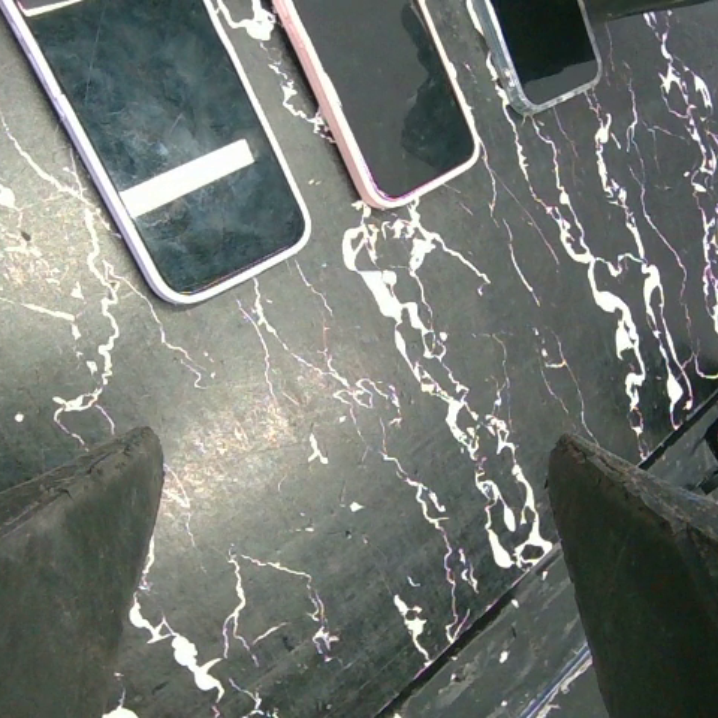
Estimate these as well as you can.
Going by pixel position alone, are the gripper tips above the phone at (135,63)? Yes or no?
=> no
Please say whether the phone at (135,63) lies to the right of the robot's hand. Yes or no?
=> no
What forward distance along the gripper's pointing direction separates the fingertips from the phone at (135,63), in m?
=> roughly 0.168 m
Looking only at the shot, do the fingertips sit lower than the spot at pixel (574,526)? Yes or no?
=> no
